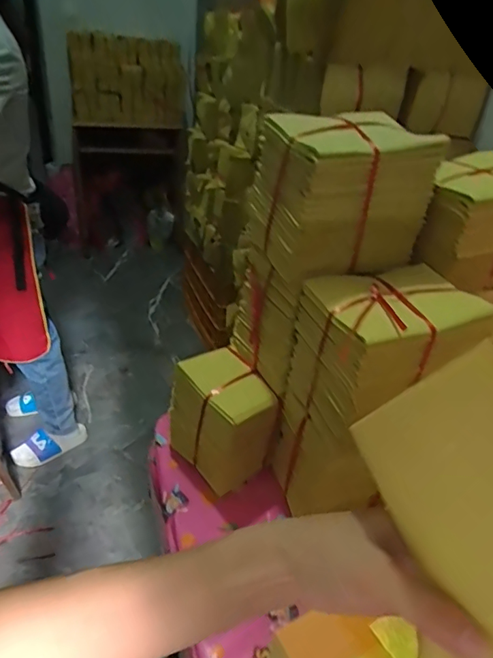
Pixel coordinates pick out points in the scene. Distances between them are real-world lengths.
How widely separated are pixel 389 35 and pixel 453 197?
83.0 cm

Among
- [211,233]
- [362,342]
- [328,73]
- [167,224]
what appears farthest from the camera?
[167,224]

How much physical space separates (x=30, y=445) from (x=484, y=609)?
5.270 ft

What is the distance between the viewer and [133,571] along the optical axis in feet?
0.988

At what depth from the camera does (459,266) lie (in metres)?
0.558

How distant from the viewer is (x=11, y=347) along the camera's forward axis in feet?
4.701

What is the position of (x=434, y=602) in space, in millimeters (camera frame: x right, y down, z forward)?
(92, 134, 240)

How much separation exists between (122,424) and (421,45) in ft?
4.738

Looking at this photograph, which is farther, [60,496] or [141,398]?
[141,398]

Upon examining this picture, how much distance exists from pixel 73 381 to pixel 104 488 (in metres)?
0.488

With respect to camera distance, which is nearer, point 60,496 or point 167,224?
point 60,496

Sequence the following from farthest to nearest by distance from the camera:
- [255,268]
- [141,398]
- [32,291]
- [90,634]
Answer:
[141,398]
[32,291]
[255,268]
[90,634]

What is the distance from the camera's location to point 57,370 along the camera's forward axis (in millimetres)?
1530

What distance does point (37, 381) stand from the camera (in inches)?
57.75

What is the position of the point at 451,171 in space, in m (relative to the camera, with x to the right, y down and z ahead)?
(0.227, -0.174, 0.545)

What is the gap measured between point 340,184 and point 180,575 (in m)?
0.362

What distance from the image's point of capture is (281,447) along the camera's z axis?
65.6cm

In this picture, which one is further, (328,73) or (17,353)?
(17,353)

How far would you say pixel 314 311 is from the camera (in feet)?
1.784

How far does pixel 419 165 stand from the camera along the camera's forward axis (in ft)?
1.646

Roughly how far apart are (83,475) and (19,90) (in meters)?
1.111

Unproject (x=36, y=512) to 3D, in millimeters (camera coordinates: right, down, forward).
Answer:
(-625, 546, 1460)

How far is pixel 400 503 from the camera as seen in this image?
254 millimetres
